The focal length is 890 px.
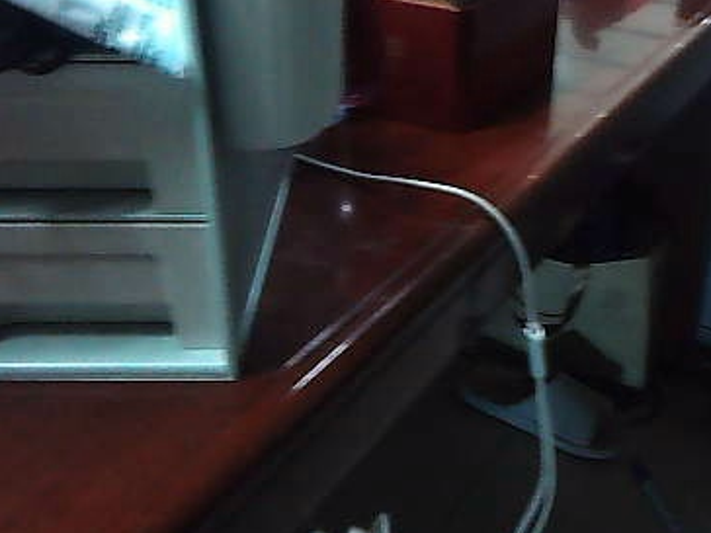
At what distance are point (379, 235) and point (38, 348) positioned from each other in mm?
171

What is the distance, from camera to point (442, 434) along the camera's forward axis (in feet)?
4.25

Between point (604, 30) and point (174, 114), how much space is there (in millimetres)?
523

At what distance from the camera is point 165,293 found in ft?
1.15

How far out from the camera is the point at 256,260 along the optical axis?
0.38 m

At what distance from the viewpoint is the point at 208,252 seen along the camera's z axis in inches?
13.16

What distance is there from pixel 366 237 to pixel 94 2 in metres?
0.21

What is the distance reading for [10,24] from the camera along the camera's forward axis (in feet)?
0.96

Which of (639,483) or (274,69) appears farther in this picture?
(639,483)

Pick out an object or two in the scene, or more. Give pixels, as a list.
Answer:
- white cable [538, 356]

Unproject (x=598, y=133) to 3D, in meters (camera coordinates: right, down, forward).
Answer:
(0.158, -0.086, 0.564)

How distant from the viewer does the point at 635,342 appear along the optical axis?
122.8cm

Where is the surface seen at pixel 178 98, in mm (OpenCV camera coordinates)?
(-60, -57, 302)

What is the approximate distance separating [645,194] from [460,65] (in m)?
0.82

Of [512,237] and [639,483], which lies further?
[639,483]

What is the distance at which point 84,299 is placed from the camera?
0.35m

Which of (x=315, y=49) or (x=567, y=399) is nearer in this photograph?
(x=315, y=49)

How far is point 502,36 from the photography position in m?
0.57
